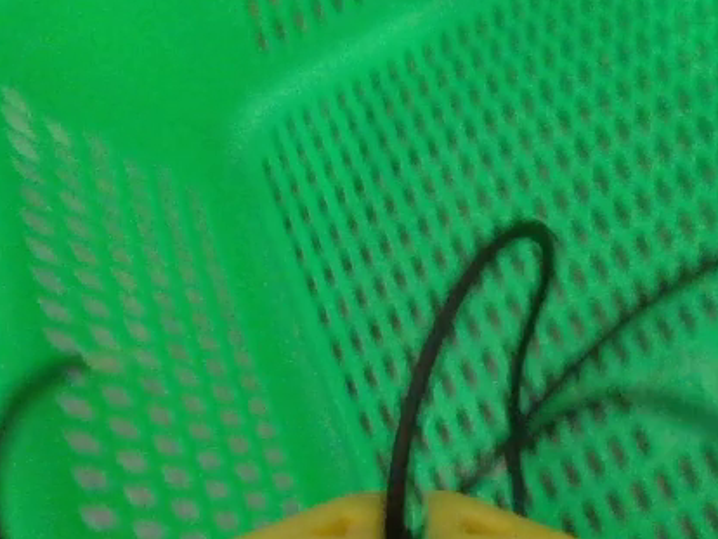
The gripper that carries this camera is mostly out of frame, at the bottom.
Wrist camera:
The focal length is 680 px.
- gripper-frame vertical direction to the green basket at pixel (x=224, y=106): up
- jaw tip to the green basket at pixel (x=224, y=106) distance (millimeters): 173
